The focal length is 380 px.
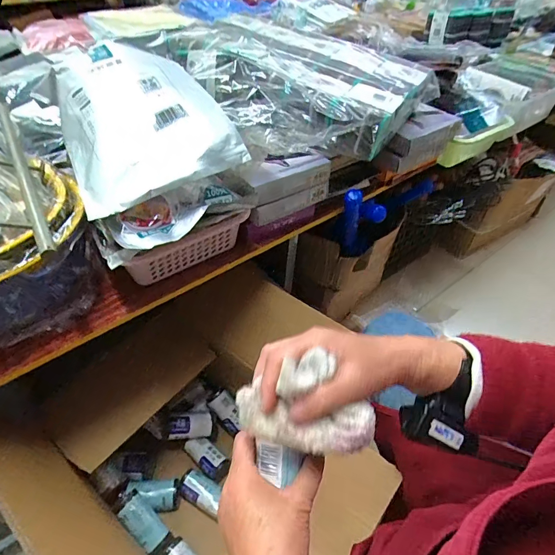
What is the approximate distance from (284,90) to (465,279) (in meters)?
1.11

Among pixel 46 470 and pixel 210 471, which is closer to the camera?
pixel 46 470

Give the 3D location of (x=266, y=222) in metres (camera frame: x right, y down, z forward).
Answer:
(-0.019, -0.090, 0.625)

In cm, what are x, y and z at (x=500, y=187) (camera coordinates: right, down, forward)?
(64.4, -26.0, 109.0)

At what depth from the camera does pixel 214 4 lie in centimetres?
170.9

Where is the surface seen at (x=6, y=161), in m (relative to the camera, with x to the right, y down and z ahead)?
(-0.358, -0.154, 0.500)

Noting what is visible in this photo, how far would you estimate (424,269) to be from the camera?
127.7cm

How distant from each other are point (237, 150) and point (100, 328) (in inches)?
12.16

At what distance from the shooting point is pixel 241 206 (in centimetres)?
54.6

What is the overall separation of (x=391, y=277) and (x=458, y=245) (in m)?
0.23

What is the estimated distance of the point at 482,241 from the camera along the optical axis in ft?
4.13

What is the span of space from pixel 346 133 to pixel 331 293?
552mm

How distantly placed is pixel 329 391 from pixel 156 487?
0.64 m

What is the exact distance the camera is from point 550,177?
119.8 centimetres

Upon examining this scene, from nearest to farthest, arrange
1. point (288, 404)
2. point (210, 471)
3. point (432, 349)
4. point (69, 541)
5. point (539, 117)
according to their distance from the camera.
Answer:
point (288, 404), point (432, 349), point (69, 541), point (210, 471), point (539, 117)

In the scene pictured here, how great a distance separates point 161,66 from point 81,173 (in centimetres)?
20.0

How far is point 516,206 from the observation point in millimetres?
1204

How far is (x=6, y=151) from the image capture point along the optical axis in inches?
20.60

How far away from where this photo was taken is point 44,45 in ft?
4.15

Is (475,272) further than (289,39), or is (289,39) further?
(475,272)

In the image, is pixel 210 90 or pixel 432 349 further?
pixel 210 90

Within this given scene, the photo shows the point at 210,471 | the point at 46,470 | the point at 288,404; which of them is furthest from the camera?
the point at 210,471

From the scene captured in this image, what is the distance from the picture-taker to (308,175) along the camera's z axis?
2.005 ft
